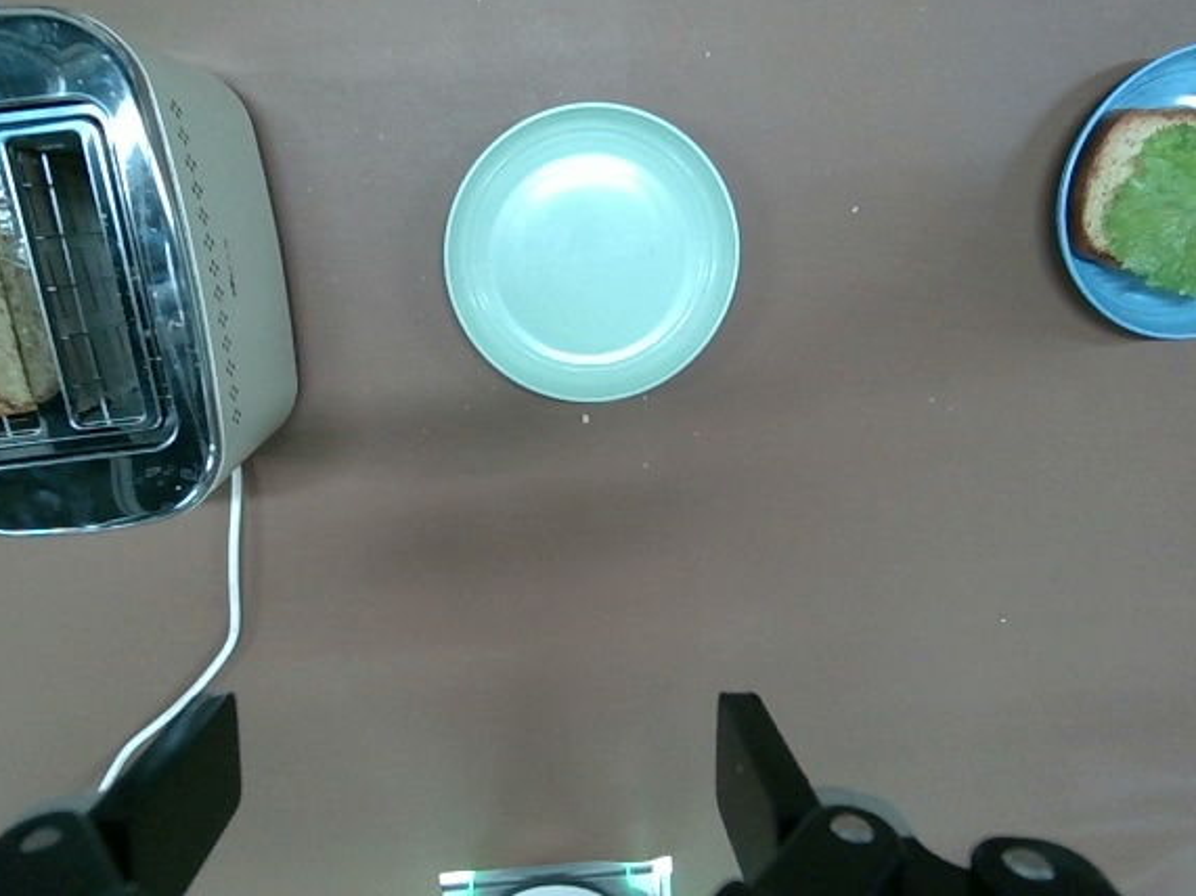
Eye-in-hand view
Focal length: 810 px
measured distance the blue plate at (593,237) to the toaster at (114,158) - 12 inches
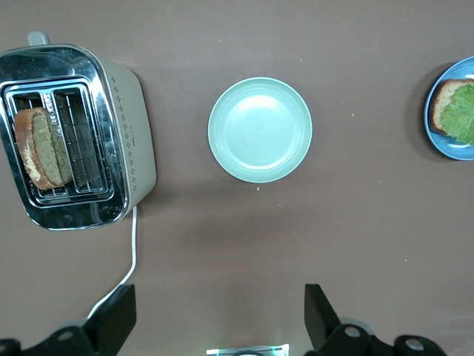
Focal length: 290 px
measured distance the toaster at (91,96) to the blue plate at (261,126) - 12 inches
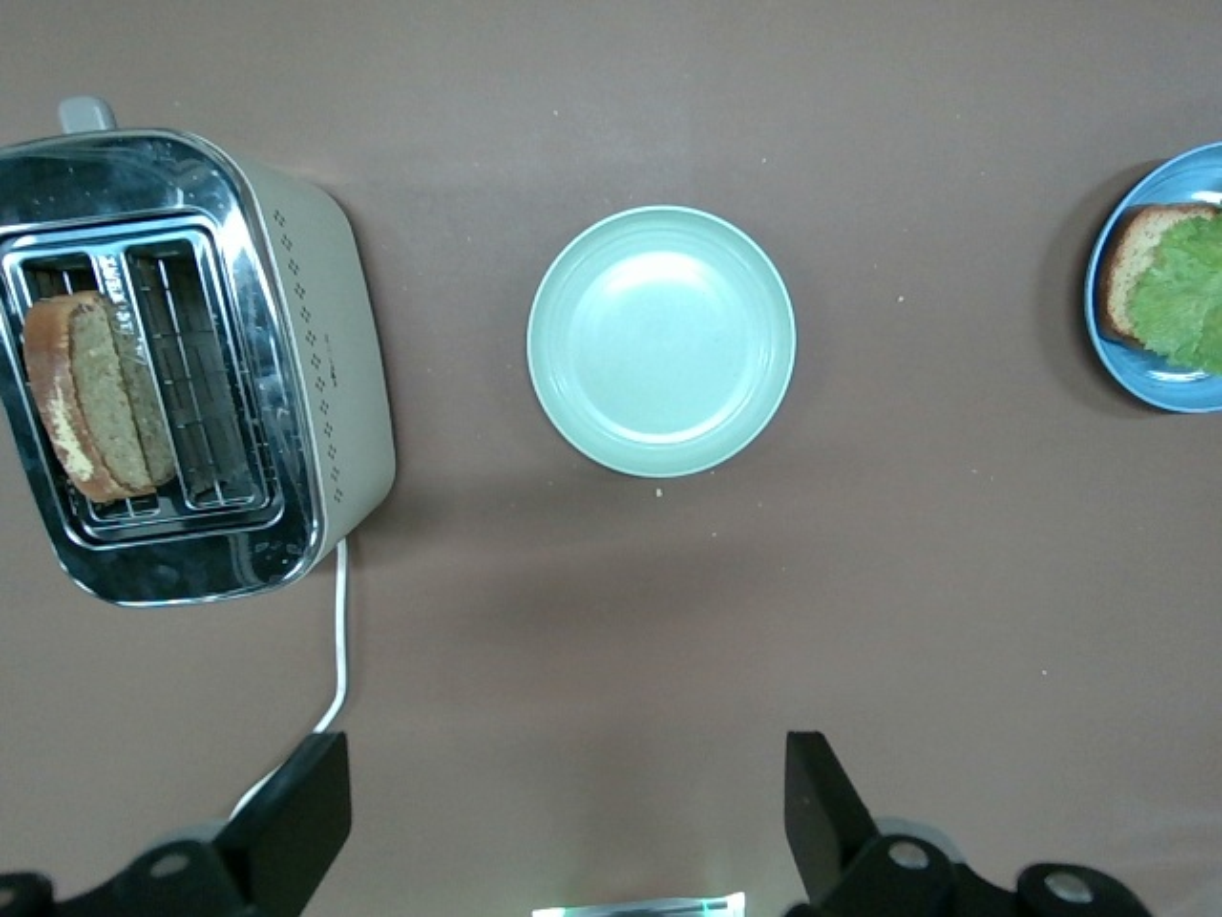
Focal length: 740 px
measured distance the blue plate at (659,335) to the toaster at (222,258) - 12 inches
